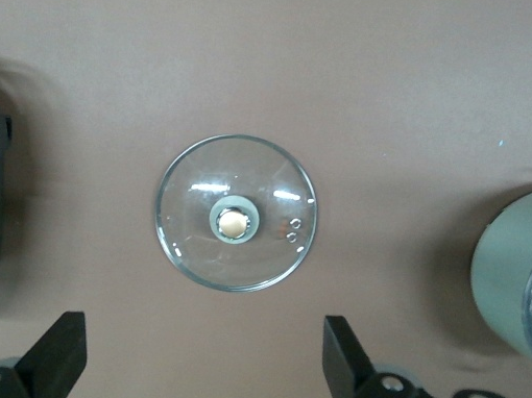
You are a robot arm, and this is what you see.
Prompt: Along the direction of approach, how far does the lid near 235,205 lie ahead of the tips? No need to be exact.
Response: 40cm

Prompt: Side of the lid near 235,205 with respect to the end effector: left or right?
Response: right

